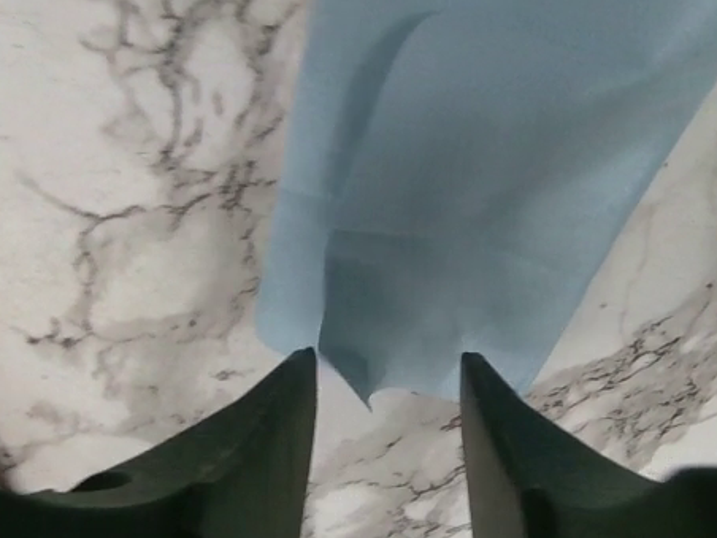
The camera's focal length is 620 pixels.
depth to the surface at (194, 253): 152 mm.
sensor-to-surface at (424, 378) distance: 168 mm.
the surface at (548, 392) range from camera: 167 mm.
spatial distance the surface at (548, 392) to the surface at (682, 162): 74 mm.
